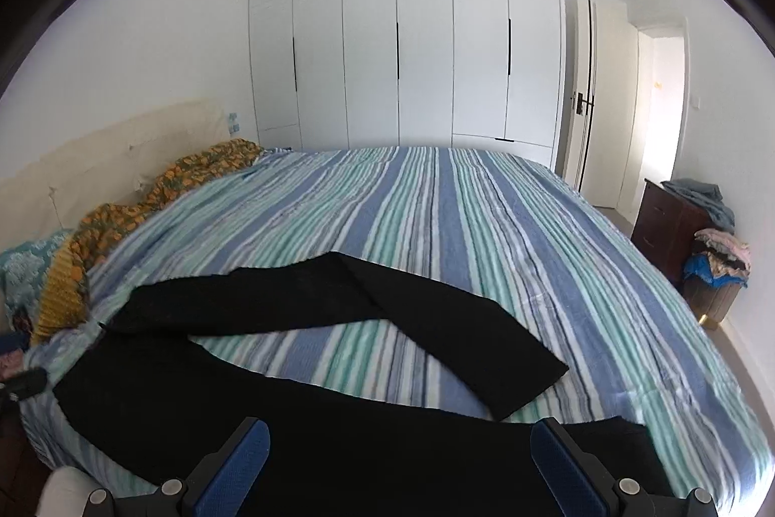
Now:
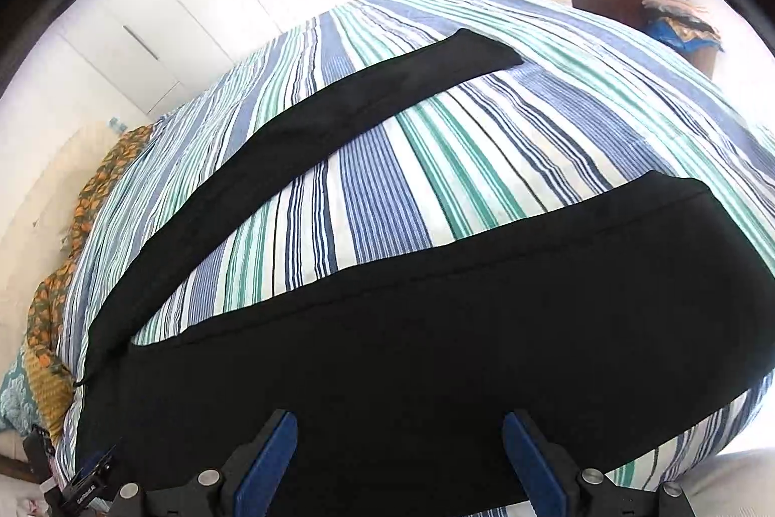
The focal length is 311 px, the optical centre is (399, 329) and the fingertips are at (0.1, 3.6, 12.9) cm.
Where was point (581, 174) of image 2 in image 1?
[580, 406]
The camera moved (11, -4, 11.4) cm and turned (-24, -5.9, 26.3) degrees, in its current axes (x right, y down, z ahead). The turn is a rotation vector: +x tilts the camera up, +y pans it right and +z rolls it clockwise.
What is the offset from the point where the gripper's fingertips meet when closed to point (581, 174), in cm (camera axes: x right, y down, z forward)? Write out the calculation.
Same point in image 1: (580, 406)
Lens distortion: too large to triangulate
Depth by eye: about 16.0 cm
Right of the camera: about 12.0 cm
Down from the camera: about -10.3 cm
Offset = (right, down, depth) - fingertips = (12.0, -10.3, 16.0) - (0.1, 3.6, 12.9) = (11.9, -13.9, 3.1) cm
Between the fingers? no
